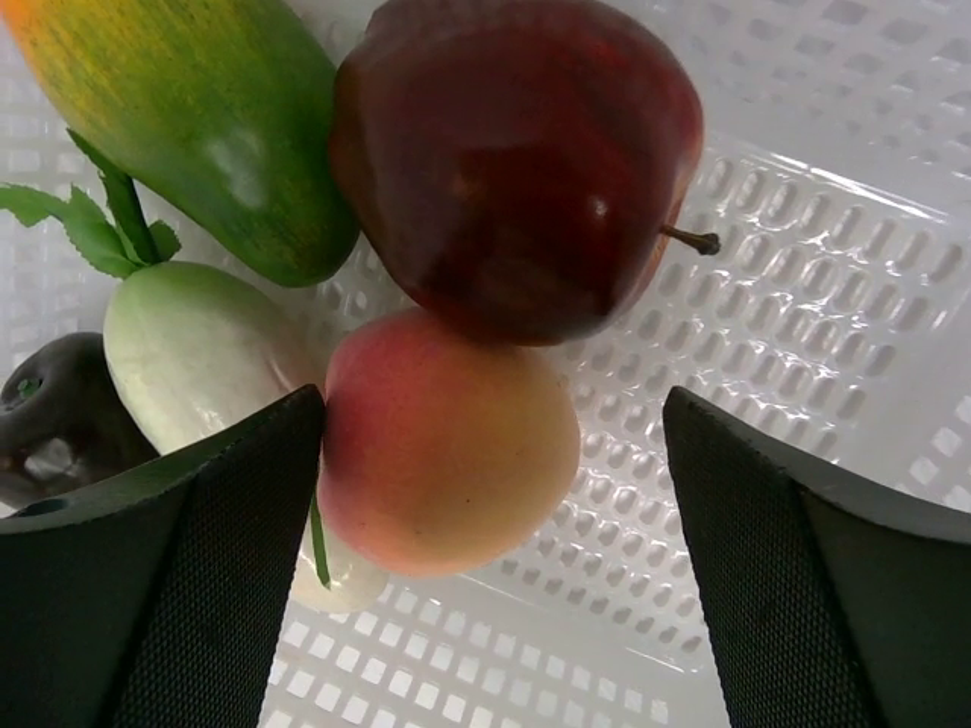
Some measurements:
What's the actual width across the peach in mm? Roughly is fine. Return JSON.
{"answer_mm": 65}

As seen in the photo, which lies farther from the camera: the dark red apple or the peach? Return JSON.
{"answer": "peach"}

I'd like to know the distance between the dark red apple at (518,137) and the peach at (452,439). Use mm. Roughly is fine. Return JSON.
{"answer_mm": 65}

